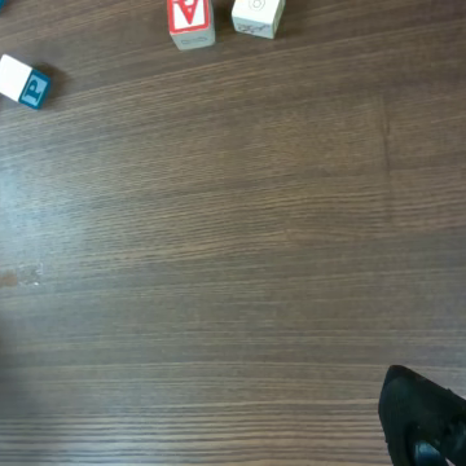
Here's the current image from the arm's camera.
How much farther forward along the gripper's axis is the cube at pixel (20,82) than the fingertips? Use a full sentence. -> Depth-wise, along the approach, the cube at pixel (20,82) lies in front of the fingers by 28.6 centimetres.
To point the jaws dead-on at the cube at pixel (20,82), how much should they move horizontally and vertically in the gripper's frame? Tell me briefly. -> The gripper should go 13.0 centimetres left and 4.1 centimetres up.
